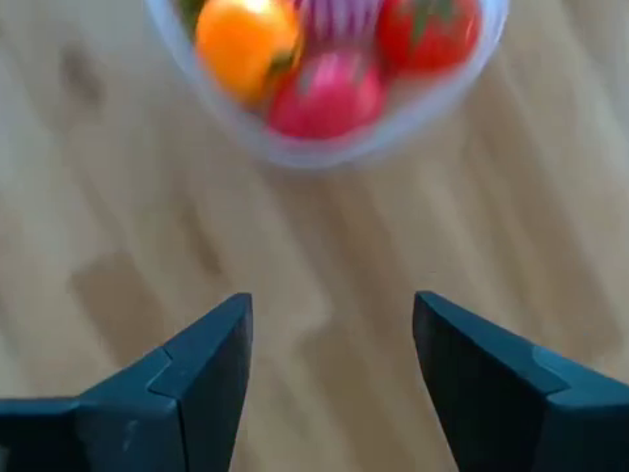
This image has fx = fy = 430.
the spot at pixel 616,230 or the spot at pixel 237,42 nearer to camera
The spot at pixel 237,42.
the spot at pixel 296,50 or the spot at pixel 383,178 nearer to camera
The spot at pixel 296,50.
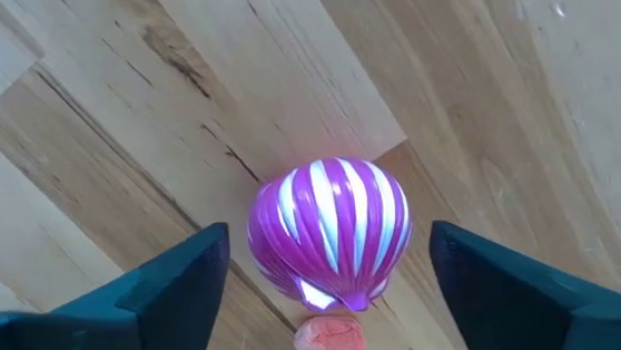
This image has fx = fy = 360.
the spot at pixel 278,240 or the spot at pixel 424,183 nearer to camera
The spot at pixel 278,240.
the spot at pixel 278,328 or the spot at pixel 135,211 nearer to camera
The spot at pixel 135,211.
